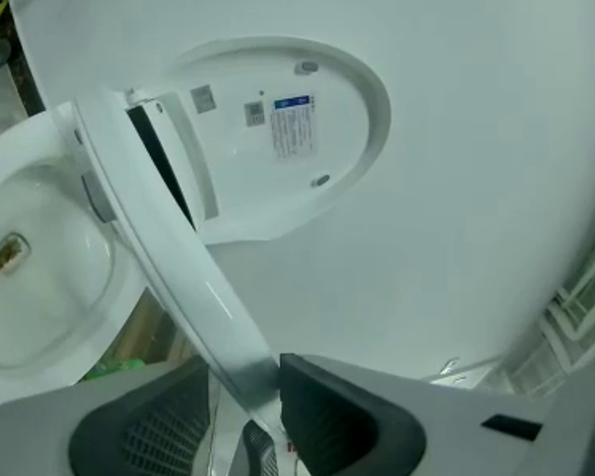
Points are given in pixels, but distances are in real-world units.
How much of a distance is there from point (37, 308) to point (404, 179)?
0.934 m

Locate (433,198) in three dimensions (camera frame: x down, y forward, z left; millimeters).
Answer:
(-120, 723, -423)

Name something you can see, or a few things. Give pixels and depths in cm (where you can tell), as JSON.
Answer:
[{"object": "toilet seat", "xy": [156, 241]}, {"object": "lid", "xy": [276, 129], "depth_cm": 49.1}]

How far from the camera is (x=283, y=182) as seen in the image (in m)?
0.566

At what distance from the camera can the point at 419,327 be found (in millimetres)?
1161

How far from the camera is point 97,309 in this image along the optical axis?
1.015 feet

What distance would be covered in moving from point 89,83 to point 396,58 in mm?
756

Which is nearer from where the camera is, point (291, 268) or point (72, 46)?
point (72, 46)

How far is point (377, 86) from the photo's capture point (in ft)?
1.584

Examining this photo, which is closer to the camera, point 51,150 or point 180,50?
point 51,150

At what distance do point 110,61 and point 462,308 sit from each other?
166.9 cm

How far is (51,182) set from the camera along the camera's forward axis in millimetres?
321

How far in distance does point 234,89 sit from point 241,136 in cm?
9.5

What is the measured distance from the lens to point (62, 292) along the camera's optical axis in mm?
330

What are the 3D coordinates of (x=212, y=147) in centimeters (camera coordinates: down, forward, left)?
(-19.3, 46.2, 17.2)

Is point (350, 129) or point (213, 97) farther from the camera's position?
point (350, 129)

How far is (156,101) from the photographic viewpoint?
36.5 cm

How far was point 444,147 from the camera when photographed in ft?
2.060
